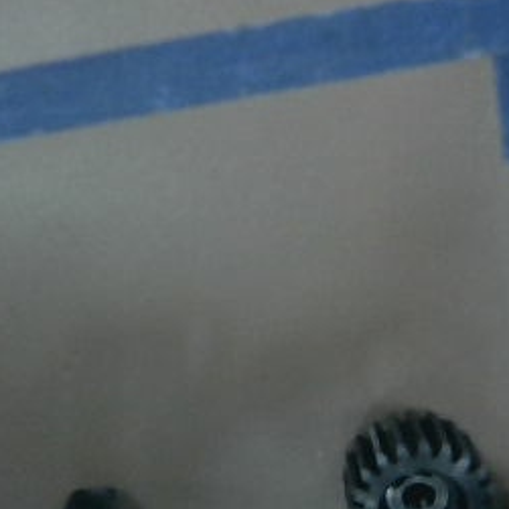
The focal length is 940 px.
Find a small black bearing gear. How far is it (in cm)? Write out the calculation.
Location: (420, 491)
Endpoints: (345, 492), (491, 492)
Span in the image = 491 - 345 = 146 px
Actual span: about 2.2 cm
Depth = focal length * actual span / span in the image = 940 * 2.2 / 146 = 14.2 cm
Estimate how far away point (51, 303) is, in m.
0.143
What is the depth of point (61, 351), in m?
0.145
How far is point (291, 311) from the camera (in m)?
0.143
